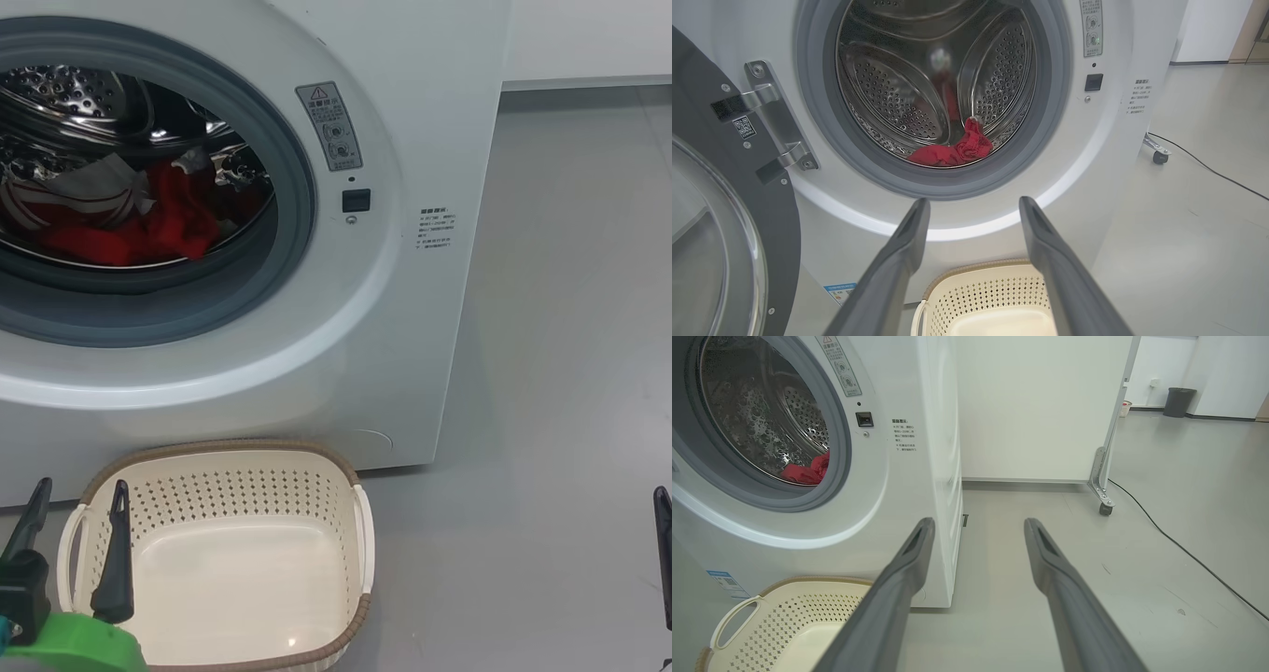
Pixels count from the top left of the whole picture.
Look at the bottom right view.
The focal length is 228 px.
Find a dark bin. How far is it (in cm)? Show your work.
Position in the image: (1179, 401)
Opposite edges: (1166, 399), (1189, 404)
Size in the image = √((1189 − 1166)² + (404 − 399)²) = 24 px
Real size ≈ 25.0 cm
Depth = focal length × real size / size in the image = 228 × 25.0 / 24 = 237.5 cm
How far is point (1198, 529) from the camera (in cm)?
83.1
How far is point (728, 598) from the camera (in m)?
0.612
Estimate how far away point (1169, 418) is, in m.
2.520
